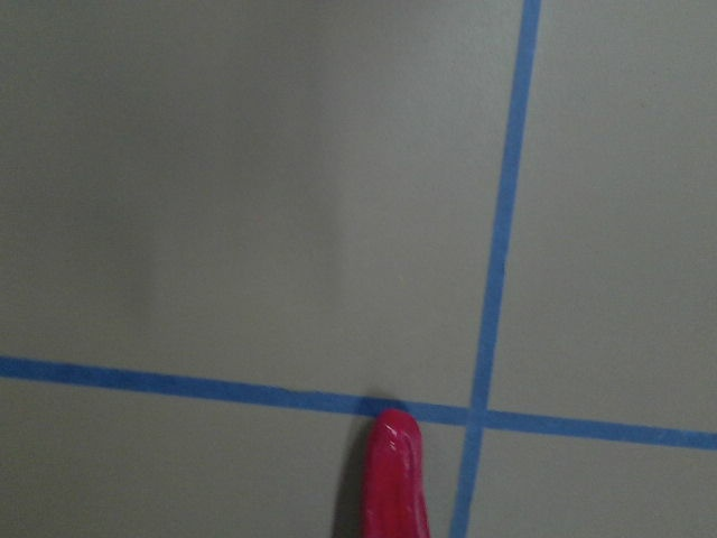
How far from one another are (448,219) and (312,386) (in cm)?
11.3

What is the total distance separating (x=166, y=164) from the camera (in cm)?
25.6

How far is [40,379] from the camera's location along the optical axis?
9.75 inches

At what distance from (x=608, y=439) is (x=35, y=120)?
0.341 meters

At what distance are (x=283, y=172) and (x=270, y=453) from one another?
142mm

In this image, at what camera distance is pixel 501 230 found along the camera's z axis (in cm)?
28.1

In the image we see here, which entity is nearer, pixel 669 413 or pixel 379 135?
pixel 379 135

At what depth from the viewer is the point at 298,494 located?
264mm

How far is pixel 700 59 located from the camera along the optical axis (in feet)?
0.983

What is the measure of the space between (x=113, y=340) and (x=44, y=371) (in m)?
0.035

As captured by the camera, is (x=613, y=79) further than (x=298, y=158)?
Yes

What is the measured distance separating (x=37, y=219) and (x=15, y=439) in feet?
0.346

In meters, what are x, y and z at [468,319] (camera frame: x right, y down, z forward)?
(0.059, 0.026, 0.278)

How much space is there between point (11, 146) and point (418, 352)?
22.3cm

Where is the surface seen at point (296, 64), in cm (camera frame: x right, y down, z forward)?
(-3.2, -10.5, 26.5)

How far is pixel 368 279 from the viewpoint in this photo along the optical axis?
27.1cm

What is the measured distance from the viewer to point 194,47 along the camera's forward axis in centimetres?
25.8

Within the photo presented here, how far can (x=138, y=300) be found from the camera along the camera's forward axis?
0.254m

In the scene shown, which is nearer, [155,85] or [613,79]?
[155,85]

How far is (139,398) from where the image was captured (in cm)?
25.4

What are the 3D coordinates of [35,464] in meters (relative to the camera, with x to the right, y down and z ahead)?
(-0.154, 0.092, 0.247)
